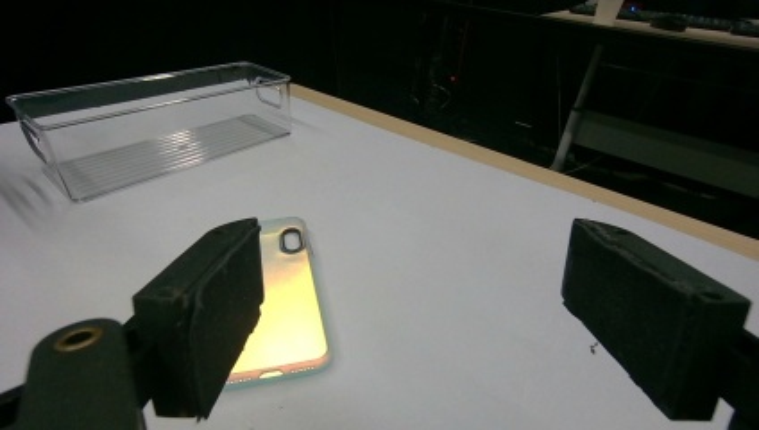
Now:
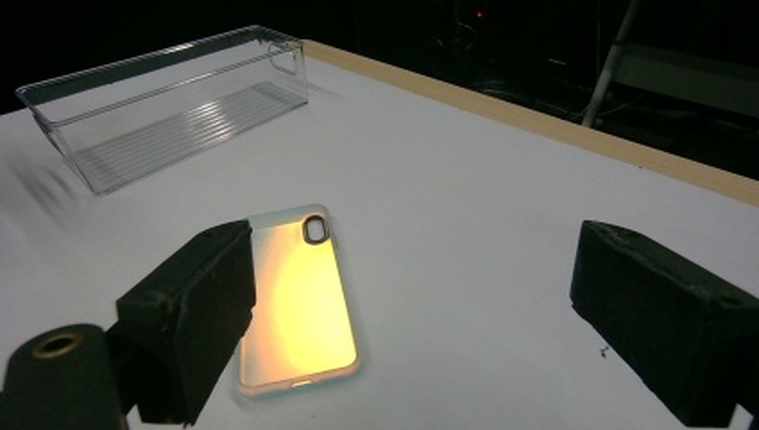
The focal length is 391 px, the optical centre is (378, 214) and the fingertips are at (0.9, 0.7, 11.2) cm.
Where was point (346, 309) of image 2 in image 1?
[318, 309]
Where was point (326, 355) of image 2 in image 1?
[296, 348]
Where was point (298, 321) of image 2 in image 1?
[270, 319]
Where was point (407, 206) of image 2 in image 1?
[380, 225]
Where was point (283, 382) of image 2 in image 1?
[252, 372]
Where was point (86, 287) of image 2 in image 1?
[60, 286]
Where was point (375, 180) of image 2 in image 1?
[351, 201]
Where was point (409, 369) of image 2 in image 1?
[378, 364]
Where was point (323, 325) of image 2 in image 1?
[294, 322]
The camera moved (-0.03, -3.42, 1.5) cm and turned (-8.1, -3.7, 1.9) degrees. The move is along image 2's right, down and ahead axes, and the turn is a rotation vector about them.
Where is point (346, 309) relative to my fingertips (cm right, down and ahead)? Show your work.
In image 1: (318, 309)
Lens distortion: small
Without the rotation = (318, 309) rotated by (8.1, 3.7, -1.9) degrees = (347, 253)
Shift in y = 253 - 309 = -56 px
Pixels from centre = 253 - 214 = 39 px
Depth = (focal length · move down - pixels from centre · move ahead) / shift = (391 · (-3.42) - 39 · 1.5) / (-56) = (-1337.22 - 58.5) / (-56) = -1395.72 / (-56) = 24.9 cm
Right of the camera = (x - centre x) · depth / focal length = (346 - 378) · 24.9 / 391 = -2.0 cm
Down from the camera = (y - centre y) · depth / focal length = (309 - 214) · 24.9 / 391 = 6.0 cm
From the fingertips = (right, down, depth) - fingertips = (-2.0, 6.0, 24.9) - (0.9, 0.7, 11.2) = (-2.9, 5.3, 13.7) cm
Between the fingers? no
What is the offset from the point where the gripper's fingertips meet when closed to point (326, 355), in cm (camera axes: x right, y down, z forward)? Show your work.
In image 1: (296, 348)
Lens distortion: small
Without the rotation = (296, 348) rotated by (8.1, 3.7, -1.9) degrees = (328, 290)
Shift in y = 290 - 355 = -65 px
Pixels from centre = 290 - 214 = 76 px
Depth = (focal length · move down - pixels from centre · move ahead) / shift = (391 · (-3.42) - 76 · 1.5) / (-65) = (-1337.22 - 114) / (-65) = -1451.22 / (-65) = 22.3 cm
Right of the camera = (x - centre x) · depth / focal length = (326 - 378) · 22.3 / 391 = -3.0 cm
Down from the camera = (y - centre y) · depth / focal length = (355 - 214) · 22.3 / 391 = 8.0 cm
From the fingertips = (right, down, depth) - fingertips = (-3.0, 8.0, 22.3) - (0.9, 0.7, 11.2) = (-3.9, 7.3, 11.1) cm
Between the fingers? no
